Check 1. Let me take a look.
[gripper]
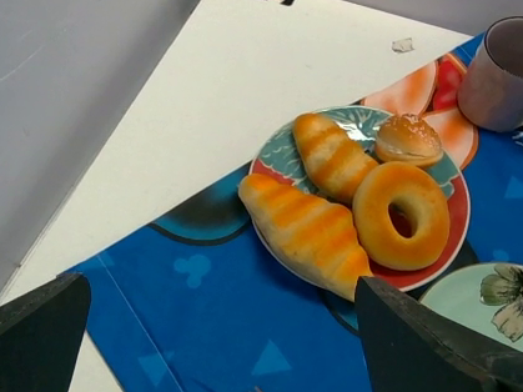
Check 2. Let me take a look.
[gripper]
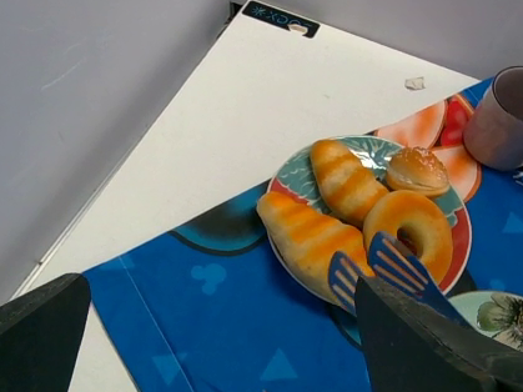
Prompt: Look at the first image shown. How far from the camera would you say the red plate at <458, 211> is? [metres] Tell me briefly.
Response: Close to 0.469 m.

